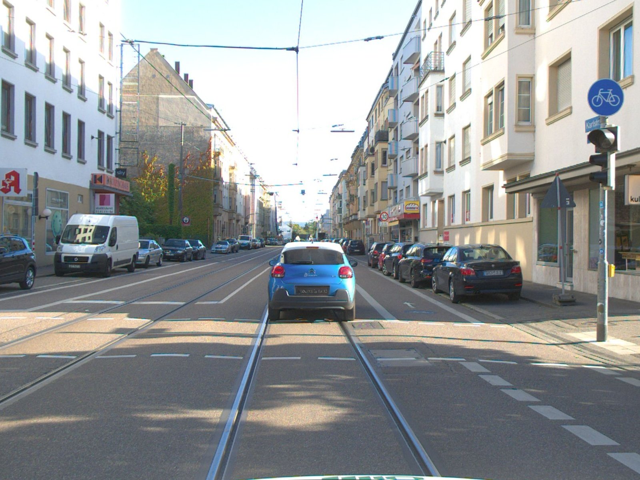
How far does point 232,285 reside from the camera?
21459mm

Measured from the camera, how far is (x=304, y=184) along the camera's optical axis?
59.3 metres

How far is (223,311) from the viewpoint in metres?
13.8

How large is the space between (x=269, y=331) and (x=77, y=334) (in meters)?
3.10

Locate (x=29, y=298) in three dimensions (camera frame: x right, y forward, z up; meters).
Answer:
(-7.64, 17.22, -1.46)

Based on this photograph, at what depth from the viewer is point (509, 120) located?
2234 centimetres

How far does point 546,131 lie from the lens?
21240 mm

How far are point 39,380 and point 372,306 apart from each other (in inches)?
370

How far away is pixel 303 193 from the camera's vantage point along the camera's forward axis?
194 feet

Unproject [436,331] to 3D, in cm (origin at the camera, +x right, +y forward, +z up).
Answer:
(204, 1130, -153)

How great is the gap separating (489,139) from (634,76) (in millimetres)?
9140

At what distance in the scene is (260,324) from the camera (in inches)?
466

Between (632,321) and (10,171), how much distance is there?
73.2 feet

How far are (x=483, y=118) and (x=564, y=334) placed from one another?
15.8 meters

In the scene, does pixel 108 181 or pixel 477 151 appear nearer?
pixel 477 151

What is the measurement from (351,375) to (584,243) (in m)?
13.0

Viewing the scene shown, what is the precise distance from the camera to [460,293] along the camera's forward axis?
16.9 metres

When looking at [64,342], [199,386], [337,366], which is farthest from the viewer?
[64,342]

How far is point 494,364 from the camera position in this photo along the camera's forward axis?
814 centimetres

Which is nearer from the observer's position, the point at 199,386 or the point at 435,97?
the point at 199,386

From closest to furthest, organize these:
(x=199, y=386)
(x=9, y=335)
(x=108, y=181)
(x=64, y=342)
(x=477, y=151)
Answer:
1. (x=199, y=386)
2. (x=64, y=342)
3. (x=9, y=335)
4. (x=477, y=151)
5. (x=108, y=181)

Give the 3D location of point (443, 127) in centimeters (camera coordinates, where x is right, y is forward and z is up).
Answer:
(721, 3766, 630)

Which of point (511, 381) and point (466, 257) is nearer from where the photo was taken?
point (511, 381)
